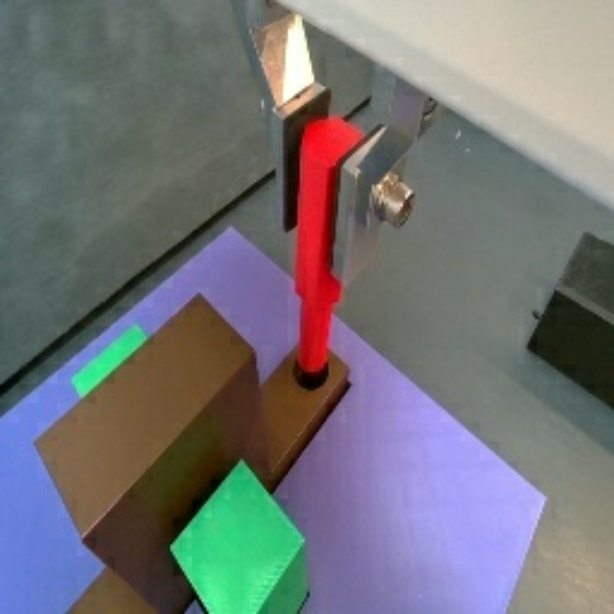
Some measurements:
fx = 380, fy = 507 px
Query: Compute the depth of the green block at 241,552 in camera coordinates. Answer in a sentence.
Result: It's roughly 11cm from the lens.
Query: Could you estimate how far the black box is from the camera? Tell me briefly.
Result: Looks like 25cm.
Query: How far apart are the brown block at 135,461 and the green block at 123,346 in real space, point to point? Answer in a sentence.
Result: It's about 6cm.
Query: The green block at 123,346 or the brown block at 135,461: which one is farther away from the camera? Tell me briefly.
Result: the green block
